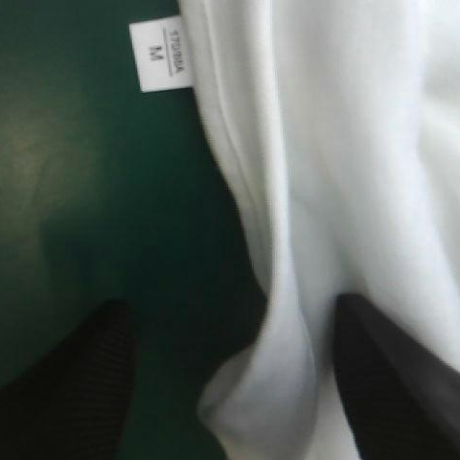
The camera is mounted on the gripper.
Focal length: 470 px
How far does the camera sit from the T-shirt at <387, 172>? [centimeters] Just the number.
10.6
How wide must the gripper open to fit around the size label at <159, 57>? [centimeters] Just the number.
1.1
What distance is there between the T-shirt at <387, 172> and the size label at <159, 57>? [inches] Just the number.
2.2
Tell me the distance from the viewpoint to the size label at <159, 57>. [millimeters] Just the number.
107
